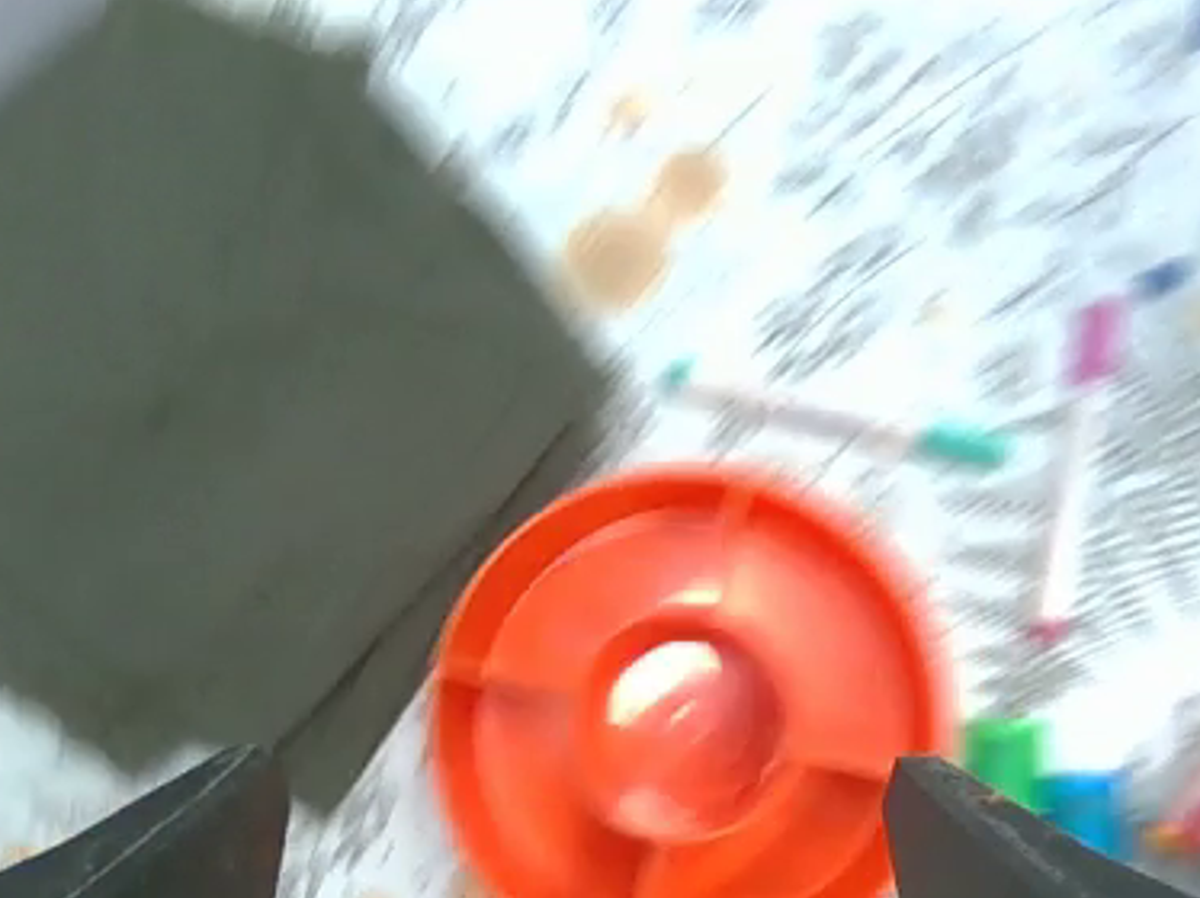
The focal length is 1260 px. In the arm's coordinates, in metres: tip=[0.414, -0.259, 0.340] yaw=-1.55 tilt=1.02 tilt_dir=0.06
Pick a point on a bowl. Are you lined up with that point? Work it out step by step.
Bowl: at (685, 720)
Spot straight below the gripper: (643, 797)
Error right in the picture ~ 0.011 m
Error up in the picture ~ 0.023 m
Picture right, in the arm's axes = (cos(yaw), sin(yaw)) = (cos(-1.55), sin(-1.55)) = (0.021, -1.000)
Picture up, in the arm's axes = (-sin(yaw), cos(yaw)) = (1.000, 0.021)
Move = error right * picture right + error up * picture up = 0.011 * (0.021, -1.000) + 0.023 * (1.000, 0.021) = (0.023, -0.011) m
Goal = tip + move = (0.414, -0.259) + (0.023, -0.011) = (0.437, -0.270) m
Distance to move = sqrt(0.023**2 + (-0.011)**2) = 0.025 m
Lined up (within 0.02 m)? 0.025 >= 0.02, so no
